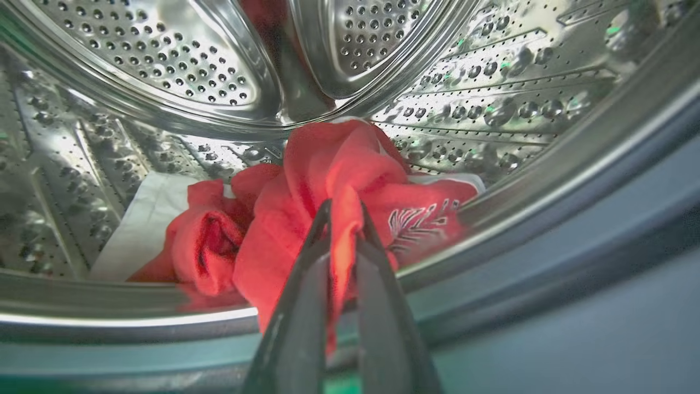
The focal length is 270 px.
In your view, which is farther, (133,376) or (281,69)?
(281,69)

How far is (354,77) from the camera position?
364mm

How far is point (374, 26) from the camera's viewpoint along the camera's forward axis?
321mm

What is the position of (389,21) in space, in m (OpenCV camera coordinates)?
(0.050, -0.203, 0.318)

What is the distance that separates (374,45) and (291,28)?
0.337 feet

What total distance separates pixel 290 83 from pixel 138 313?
0.310 m

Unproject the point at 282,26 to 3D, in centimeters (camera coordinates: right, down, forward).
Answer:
(-7.4, -18.8, 30.5)

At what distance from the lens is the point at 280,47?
1.053 ft

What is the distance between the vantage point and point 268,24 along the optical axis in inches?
11.87

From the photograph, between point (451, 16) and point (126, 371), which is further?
point (451, 16)

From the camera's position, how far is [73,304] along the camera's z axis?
0.374 feet

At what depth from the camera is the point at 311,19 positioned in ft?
1.003

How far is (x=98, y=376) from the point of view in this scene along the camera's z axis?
0.102m

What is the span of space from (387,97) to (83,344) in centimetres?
35.7

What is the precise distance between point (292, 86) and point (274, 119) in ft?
0.165

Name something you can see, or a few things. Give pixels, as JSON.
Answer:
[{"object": "soft bright red garment", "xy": [307, 180]}, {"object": "perforated steel drum", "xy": [164, 65]}]

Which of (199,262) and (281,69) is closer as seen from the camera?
(199,262)

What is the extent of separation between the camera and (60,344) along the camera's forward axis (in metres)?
0.102
